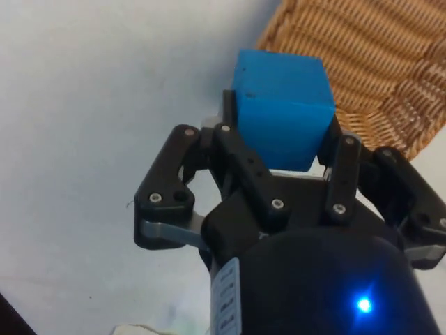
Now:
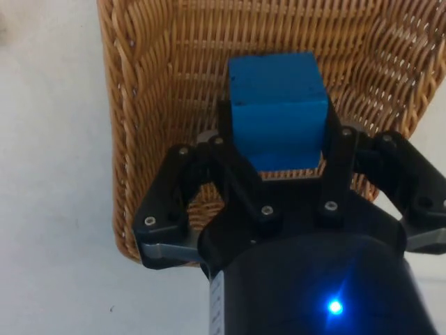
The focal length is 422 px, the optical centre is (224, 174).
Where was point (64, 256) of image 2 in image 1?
[126, 120]
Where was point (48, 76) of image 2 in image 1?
out of view
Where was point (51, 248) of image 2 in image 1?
[120, 106]
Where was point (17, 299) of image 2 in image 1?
[45, 161]
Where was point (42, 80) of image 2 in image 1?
out of view
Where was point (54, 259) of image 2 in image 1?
[115, 120]
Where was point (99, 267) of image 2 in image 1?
[150, 146]
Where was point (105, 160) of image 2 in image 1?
[230, 16]
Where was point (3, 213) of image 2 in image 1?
[101, 45]
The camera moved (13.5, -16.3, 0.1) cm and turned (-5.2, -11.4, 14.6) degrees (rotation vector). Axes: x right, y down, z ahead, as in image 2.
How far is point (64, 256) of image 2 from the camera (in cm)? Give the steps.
Match in image 1: (126, 120)
Lens distortion: small
Without the rotation = (126, 120) rotated by (5.2, 11.4, -14.6) degrees = (195, 99)
Parallax in y = 99 - 256 = -157 px
Pixels from centre = 99 - 174 = -75 px
Depth = (focal length * move down - pixels from centre * move ahead) / parallax = (422 * (-16.3) - (-75) * 0.1) / (-157) = (-6878.6 - (-7.5)) / (-157) = -6871.1 / (-157) = 43.8 cm
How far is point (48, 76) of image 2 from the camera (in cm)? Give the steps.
Match in image 1: out of view, so can't triangulate
Depth by eye: about 29.1 cm
